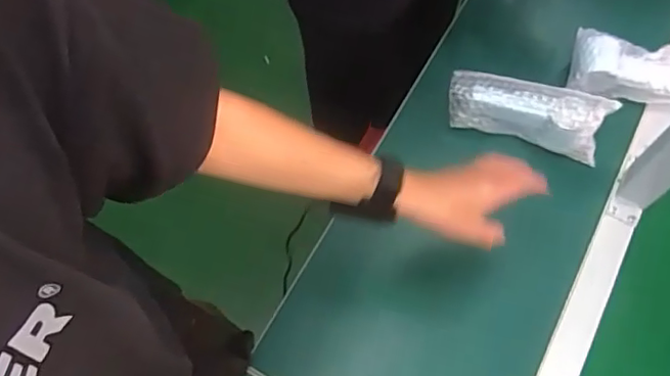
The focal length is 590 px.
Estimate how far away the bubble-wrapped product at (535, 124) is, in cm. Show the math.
Endpoints: (448, 89), (597, 132)
Actual size ≈ 20.7 cm
Size in pixels = sqrt((597 - 448)^2 + (132 - 89)^2) = 155 px
Depth = focal length * actual size / size in pixels = 590 * 20.7 / 155 = 78.8 cm
